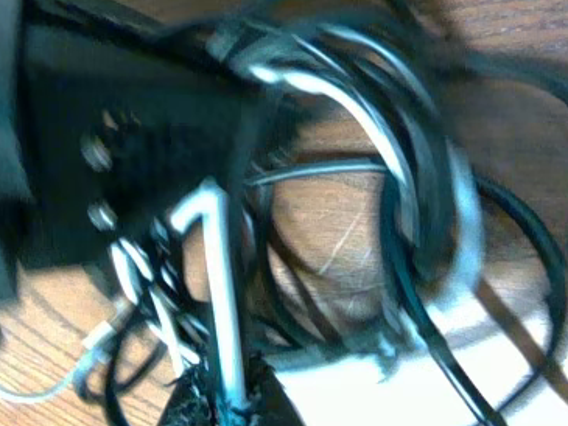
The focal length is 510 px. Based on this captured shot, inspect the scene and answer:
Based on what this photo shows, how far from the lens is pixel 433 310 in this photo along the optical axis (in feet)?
0.481

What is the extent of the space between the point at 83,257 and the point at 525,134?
11.9cm

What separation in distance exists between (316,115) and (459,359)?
0.084 meters

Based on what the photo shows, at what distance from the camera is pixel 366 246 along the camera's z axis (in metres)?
0.158

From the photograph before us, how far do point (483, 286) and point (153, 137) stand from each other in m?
0.094

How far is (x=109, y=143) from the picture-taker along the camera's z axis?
0.116 m

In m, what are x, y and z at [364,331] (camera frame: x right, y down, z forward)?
(0.024, 0.037, 0.159)

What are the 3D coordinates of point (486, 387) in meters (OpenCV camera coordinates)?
(0.053, 0.046, 0.140)

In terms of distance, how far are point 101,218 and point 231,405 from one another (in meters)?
0.071

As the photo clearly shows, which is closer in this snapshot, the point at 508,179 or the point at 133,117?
the point at 133,117

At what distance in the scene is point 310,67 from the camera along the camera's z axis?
0.436 feet

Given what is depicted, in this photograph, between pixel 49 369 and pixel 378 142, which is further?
pixel 49 369

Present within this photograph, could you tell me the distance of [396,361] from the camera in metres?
0.153

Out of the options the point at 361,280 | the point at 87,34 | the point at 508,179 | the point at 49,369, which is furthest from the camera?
the point at 49,369

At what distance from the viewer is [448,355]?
140mm

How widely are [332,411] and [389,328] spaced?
3.7 centimetres

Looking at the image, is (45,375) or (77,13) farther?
(45,375)

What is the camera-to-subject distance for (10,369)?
0.968 ft

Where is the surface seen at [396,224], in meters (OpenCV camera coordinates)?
(0.029, 0.003, 0.138)

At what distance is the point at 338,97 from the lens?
133mm

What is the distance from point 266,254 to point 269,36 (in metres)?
0.074

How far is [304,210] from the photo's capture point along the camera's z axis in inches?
6.71

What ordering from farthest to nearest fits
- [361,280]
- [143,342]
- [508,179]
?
[143,342] > [361,280] > [508,179]
